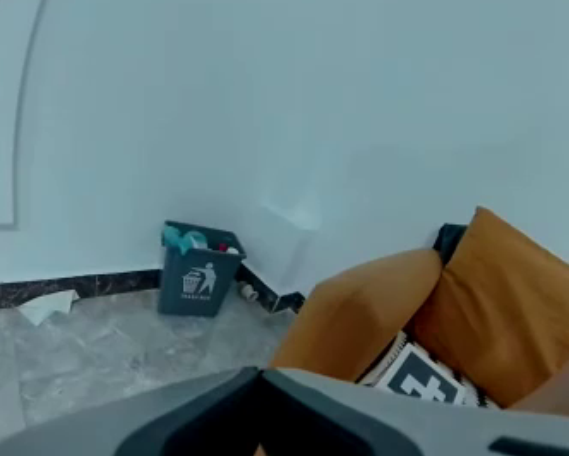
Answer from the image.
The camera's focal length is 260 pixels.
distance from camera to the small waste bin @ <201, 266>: 29.9 inches.
